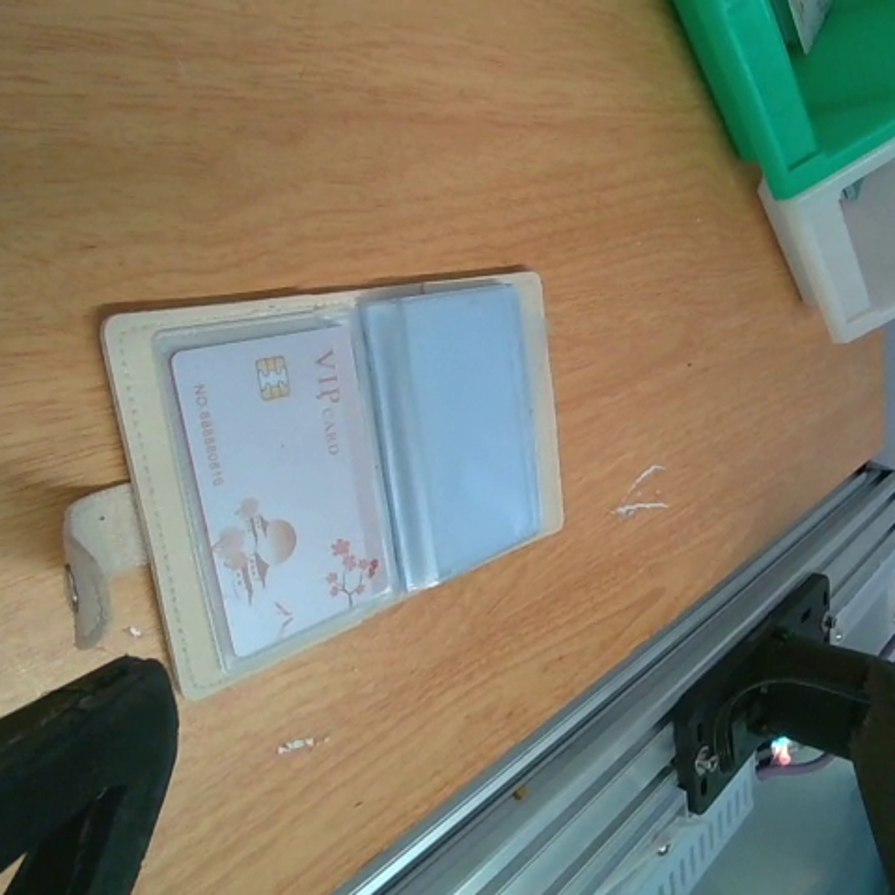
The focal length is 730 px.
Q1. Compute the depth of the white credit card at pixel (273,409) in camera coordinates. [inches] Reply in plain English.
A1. The camera is separated from the white credit card at pixel (273,409) by 8.0 in.

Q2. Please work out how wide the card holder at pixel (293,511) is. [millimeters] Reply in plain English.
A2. Width-wise, the card holder at pixel (293,511) comes in at 101 mm.

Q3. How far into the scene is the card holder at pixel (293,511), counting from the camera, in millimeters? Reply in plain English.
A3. The estimated depth of the card holder at pixel (293,511) from the camera is 209 mm.

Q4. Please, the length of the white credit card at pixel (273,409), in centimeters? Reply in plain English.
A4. In the real world, the longest dimension of the white credit card at pixel (273,409) is about 8.5 cm.

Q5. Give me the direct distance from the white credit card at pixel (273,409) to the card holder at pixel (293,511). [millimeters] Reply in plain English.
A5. In the real scene, the white credit card at pixel (273,409) and the card holder at pixel (293,511) are separated by 30 mm, point to point.

